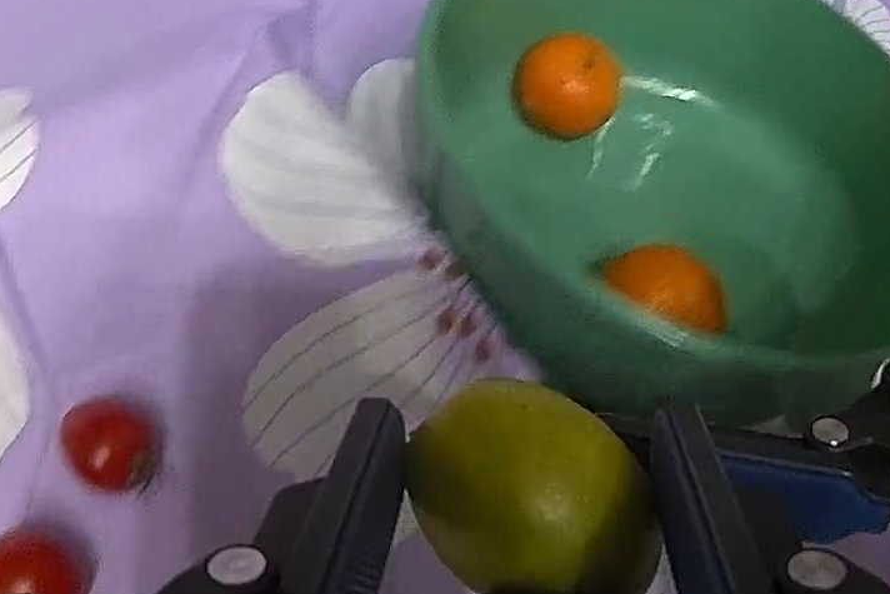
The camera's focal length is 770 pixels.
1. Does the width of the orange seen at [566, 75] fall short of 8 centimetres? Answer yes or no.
yes
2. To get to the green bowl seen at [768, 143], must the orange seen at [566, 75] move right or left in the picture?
right
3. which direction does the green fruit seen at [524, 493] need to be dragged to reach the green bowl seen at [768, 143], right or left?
right
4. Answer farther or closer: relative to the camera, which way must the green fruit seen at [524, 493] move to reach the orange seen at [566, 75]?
farther
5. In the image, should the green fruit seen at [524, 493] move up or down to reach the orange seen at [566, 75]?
up
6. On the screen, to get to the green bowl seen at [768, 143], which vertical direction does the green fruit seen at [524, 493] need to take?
up
